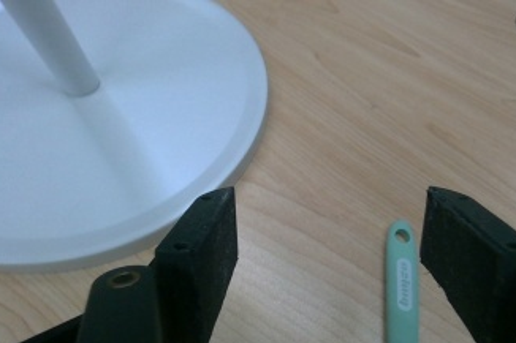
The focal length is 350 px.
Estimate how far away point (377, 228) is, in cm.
17.8
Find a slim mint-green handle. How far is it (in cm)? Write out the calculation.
Position in the image: (401, 309)
Edge pixels: (385, 299), (418, 299)
Size in pixels = 418 - 385 = 33 px
Physical size ≈ 1.5 cm
Distance = focal length * physical size / size in pixels = 350 * 1.5 / 33 = 15.9 cm
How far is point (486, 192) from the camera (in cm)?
19.4
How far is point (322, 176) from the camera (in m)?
0.190
